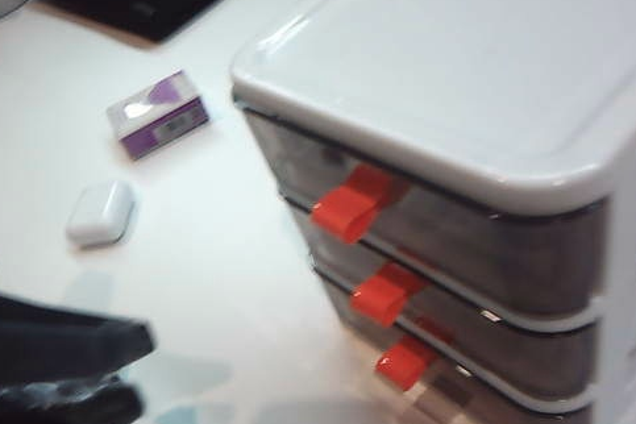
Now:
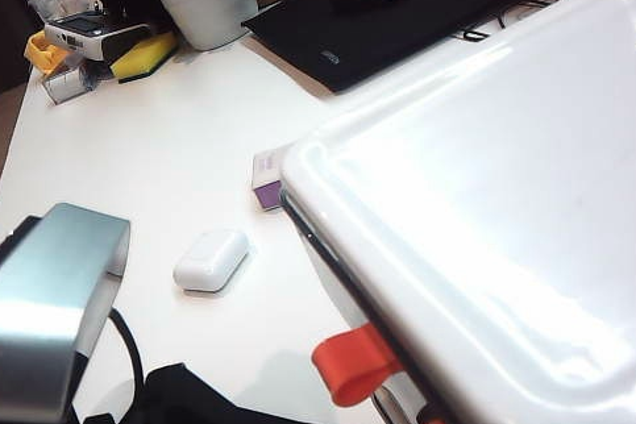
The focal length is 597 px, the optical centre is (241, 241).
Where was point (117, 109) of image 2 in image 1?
out of view
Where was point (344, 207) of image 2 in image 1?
[339, 80]
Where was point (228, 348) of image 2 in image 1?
[152, 283]
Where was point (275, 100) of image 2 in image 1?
[96, 58]
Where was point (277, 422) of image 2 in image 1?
moved
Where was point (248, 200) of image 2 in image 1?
[114, 154]
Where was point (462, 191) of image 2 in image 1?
[427, 49]
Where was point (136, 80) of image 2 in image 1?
out of view
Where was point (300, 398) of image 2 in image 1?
[240, 300]
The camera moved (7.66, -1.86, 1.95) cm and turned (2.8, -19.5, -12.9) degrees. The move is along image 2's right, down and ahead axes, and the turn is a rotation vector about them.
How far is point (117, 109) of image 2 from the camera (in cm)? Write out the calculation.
In image 1: out of view, so can't triangulate
Estimated depth ≈ 88.1 cm
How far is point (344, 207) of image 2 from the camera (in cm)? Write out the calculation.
In image 1: (339, 80)
Lens distortion: small
Without the rotation = (339, 80) rotated by (-2.8, 19.5, 12.9) degrees = (602, 145)
Parallax in x = 602 − 344 = 258 px
Pixels from centre = 602 − 241 = 361 px
Depth = (focal length × move right − pixels from centre × move ahead) / parallax = (597 × 7.66 − 361 × 1.95) / 258 = (4573.02 − 703.95) / 258 = 3869.07 / 258 = 15.0 cm
